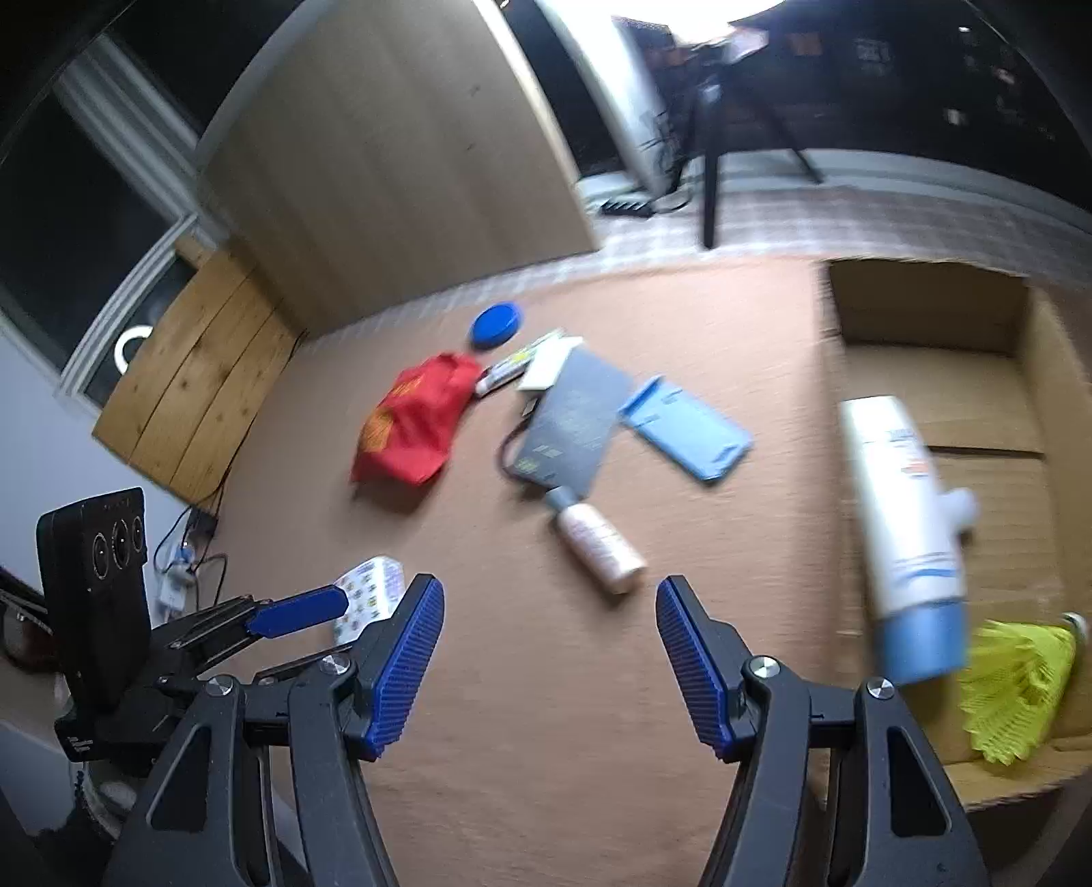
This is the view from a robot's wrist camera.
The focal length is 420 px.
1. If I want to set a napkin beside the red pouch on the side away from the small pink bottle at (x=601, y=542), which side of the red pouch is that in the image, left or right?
left
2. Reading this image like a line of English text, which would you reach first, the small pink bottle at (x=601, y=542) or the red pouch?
the red pouch
